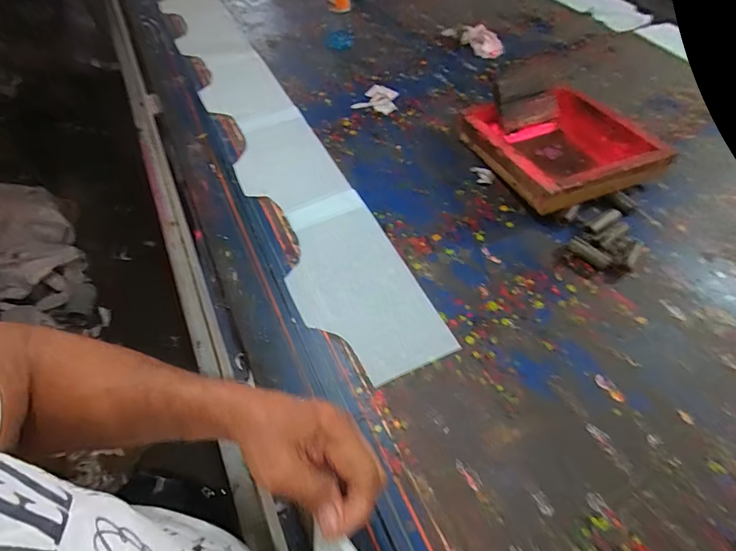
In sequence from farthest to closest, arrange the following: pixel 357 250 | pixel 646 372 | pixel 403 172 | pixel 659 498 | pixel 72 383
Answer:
1. pixel 403 172
2. pixel 357 250
3. pixel 646 372
4. pixel 659 498
5. pixel 72 383

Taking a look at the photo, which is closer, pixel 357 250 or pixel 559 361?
pixel 559 361

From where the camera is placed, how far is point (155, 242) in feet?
6.449

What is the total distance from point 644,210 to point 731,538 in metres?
0.446

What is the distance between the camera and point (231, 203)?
67.8 centimetres

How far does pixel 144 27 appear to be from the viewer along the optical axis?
119.6cm

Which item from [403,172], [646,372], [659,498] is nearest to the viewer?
[659,498]

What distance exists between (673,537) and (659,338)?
8.80 inches

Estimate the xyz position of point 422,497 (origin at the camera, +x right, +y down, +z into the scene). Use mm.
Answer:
(58, 234, 404)

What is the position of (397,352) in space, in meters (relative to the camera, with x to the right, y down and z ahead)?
(0.038, 0.099, 0.493)

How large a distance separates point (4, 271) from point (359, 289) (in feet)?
6.371

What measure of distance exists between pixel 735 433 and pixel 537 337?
0.736 feet

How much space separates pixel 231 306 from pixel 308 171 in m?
0.285

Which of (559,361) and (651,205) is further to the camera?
(651,205)

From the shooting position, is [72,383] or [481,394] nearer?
[72,383]

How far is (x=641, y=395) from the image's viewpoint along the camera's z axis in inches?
17.83

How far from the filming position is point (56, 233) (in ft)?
6.524

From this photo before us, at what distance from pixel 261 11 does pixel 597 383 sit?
4.323ft

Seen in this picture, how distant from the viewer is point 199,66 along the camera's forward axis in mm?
982

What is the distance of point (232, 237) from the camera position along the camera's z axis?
62.6 centimetres

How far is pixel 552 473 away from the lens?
41.0cm

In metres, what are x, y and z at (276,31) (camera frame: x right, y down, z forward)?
(-0.247, -0.662, 1.039)

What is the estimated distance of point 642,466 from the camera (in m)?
0.411
